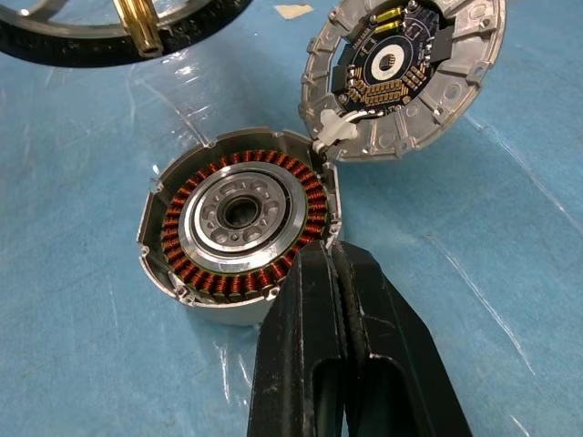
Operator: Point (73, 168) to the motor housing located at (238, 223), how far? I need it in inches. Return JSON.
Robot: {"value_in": 6.0}
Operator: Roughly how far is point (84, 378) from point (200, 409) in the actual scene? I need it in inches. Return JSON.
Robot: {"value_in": 2.4}
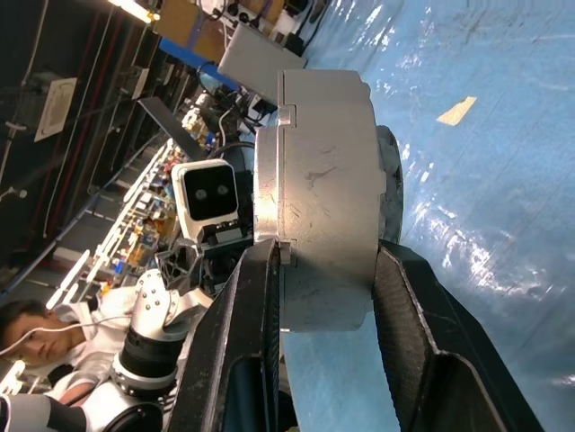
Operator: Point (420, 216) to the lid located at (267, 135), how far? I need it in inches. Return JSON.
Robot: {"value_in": 7.2}
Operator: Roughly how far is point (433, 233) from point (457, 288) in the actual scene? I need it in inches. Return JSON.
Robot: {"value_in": 1.8}
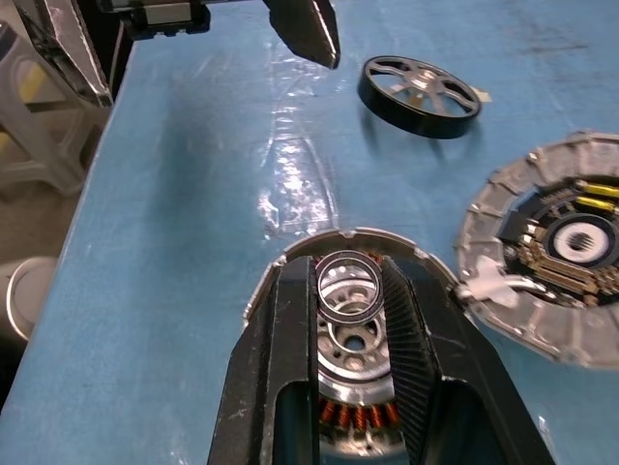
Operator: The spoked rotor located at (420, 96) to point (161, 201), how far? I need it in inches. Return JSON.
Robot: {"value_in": 7.2}
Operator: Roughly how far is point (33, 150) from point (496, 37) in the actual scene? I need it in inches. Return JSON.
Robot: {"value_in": 38.9}
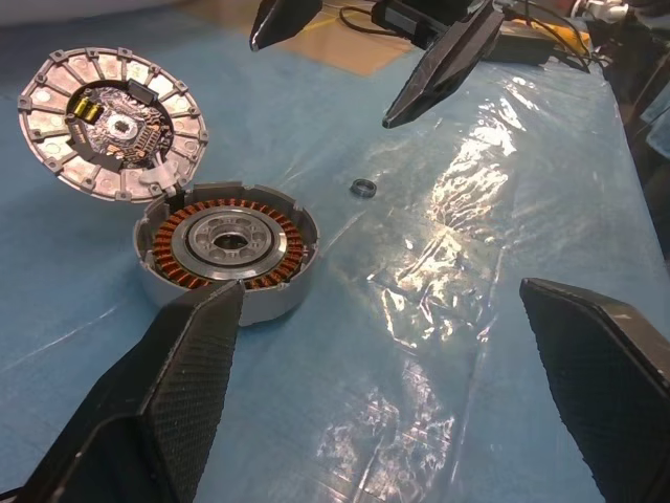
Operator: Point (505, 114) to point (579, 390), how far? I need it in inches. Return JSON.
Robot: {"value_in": 20.3}
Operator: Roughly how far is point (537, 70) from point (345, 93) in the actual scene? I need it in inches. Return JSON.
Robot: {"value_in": 17.4}
